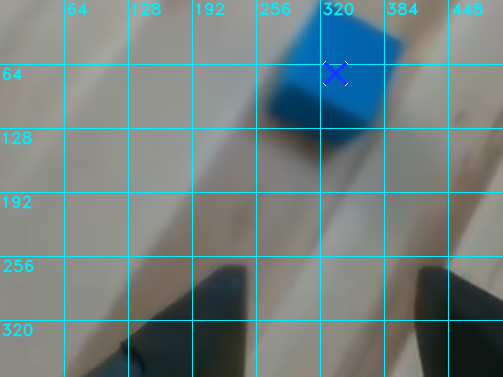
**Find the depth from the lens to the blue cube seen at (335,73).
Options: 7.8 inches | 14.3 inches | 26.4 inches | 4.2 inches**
7.8 inches

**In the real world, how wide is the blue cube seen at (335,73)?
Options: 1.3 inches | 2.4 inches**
1.3 inches

